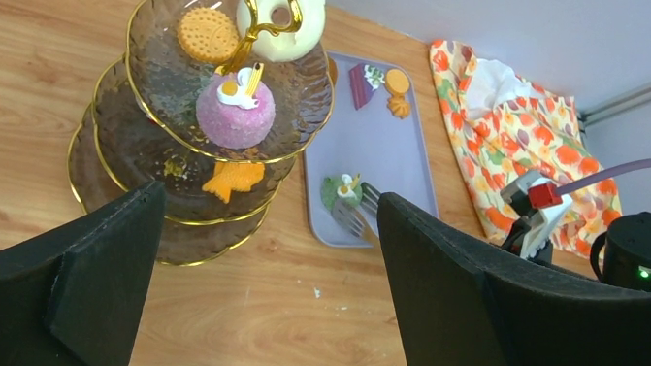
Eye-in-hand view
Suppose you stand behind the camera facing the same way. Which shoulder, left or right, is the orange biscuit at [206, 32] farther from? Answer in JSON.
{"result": "right"}
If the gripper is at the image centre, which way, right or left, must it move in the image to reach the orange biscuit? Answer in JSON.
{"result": "left"}
